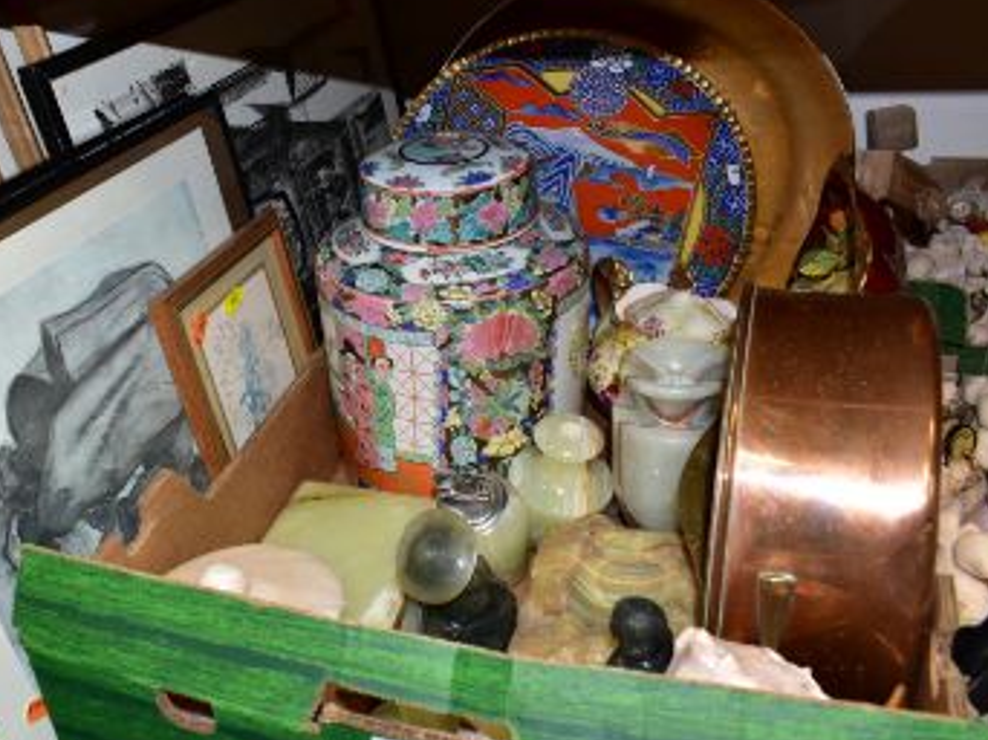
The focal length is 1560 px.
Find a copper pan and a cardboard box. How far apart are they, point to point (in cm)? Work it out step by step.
Copper pan: at (827, 487), depth ≈ 83.6 cm
Cardboard box: at (327, 683), depth ≈ 81.4 cm
Gap in the image plane ≈ 28.5 cm
Depth gap = 83.6 − 81.4 = 2.2 cm
Straight-line distance = √(gap in the image plane² + depth gap²) = √(28.5² + 2.2²) = 28.6 cm
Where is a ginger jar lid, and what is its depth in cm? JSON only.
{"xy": [449, 192], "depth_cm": 103.6}
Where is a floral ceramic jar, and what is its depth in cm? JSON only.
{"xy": [449, 310], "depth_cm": 103.1}
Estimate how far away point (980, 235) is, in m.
1.169
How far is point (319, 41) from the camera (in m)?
1.328
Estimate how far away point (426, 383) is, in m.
1.061
